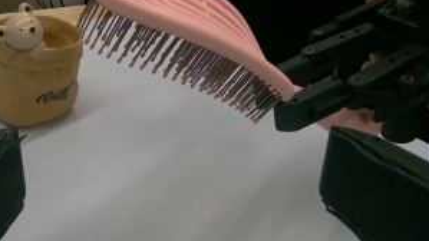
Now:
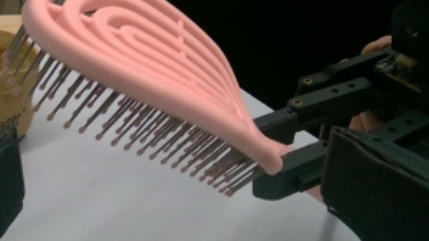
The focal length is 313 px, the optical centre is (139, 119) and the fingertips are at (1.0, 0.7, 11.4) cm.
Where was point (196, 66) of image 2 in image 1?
[219, 22]
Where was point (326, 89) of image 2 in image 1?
[335, 36]
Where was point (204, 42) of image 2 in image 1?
[223, 4]
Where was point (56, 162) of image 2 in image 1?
[103, 128]
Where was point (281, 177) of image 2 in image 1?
[298, 108]
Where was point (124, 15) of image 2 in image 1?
out of view
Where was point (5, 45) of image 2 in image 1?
[50, 28]
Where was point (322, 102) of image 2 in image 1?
[331, 47]
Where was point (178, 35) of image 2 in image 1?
out of view
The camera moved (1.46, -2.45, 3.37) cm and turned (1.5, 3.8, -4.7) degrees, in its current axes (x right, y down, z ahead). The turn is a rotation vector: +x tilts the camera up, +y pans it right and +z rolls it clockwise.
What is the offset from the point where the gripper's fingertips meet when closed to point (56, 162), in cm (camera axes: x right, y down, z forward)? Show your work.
Same point in image 1: (103, 128)
Lens distortion: small
Without the rotation = (103, 128) rotated by (-1.5, -3.8, 4.7) degrees = (81, 132)
Parallax in y = 132 - 162 = -30 px
Pixels from centre = 132 - 119 = 13 px
Depth = (focal length * move down - pixels from centre * move ahead) / parallax = (313 * (-2.45) - 13 * 3.37) / (-30) = (-766.85 - 43.81) / (-30) = -810.66 / (-30) = 27.0 cm
Right of the camera = (x - centre x) * depth / focal length = (56 - 139) * 27.0 / 313 = -7.2 cm
Down from the camera = (y - centre y) * depth / focal length = (162 - 119) * 27.0 / 313 = 3.7 cm
Offset = (right, down, depth) - fingertips = (-7.2, 3.7, 27.0) - (1.0, 0.7, 11.4) = (-8.2, 3.0, 15.6) cm
Would closing now pinch that exact spot? no
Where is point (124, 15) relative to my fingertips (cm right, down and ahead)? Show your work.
Same point in image 1: out of view, so can't triangulate
Depth: about 11.6 cm
Right of the camera = (x - centre x) * depth / focal length = (124 - 139) * 11.6 / 313 = -0.6 cm
Down from the camera = (y - centre y) * depth / focal length = (15 - 119) * 11.6 / 313 = -3.9 cm
Offset = (right, down, depth) - fingertips = (-0.6, -3.9, 11.6) - (1.0, 0.7, 11.4) = (-1.6, -4.6, 0.2) cm
Would closing now pinch that exact spot? no
